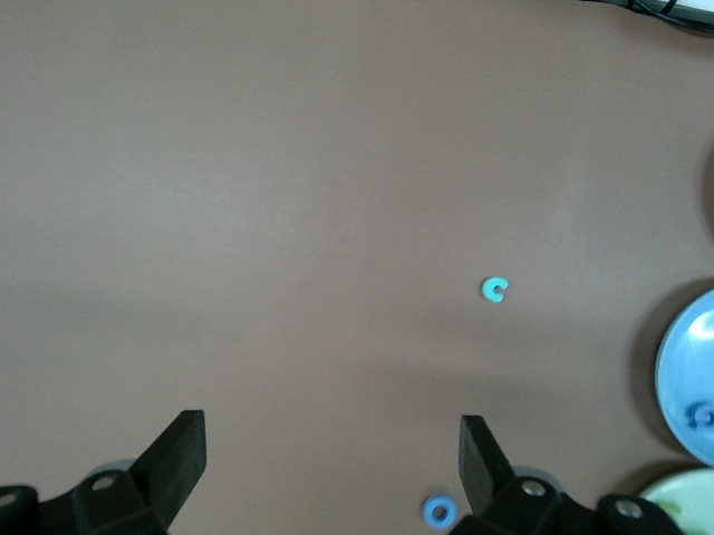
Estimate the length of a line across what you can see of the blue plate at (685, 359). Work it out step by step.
Physical size ≈ 13.9 cm
Opposite edges: (684, 309), (684, 447)
Size in the image = 447 - 309 = 138 px
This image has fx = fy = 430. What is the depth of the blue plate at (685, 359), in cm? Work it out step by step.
Distance from the camera = focal length · physical size / size in the image = 430 · 13.9 / 138 = 43.3 cm
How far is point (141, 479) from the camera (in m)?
0.114
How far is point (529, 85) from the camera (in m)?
0.440
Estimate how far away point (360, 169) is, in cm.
44.2
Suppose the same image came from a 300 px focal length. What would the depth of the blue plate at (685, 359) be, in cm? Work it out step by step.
Distance from the camera = focal length · physical size / size in the image = 300 · 13.9 / 138 = 30.2 cm
